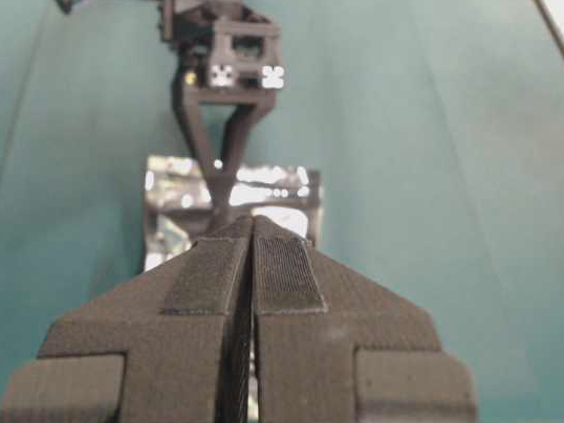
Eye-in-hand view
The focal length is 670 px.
Prompt: depth from camera for the spot at pixel column 421, row 273
Write numbers in words.
Response: Forty-one centimetres.

Prompt: depth from camera for the spot at pixel column 156, row 344
Write numbers in words.
Response: Nine centimetres.

Prompt: depth from camera for the spot at pixel column 448, row 162
Write numbers in words.
Response: Forty-seven centimetres.

Prompt: depth from camera for the spot at pixel column 194, row 328
Write numbers in words.
Response: Nine centimetres.

Prompt: depth from camera for the spot at pixel column 454, row 124
Write numbers in words.
Response: Fifty centimetres.

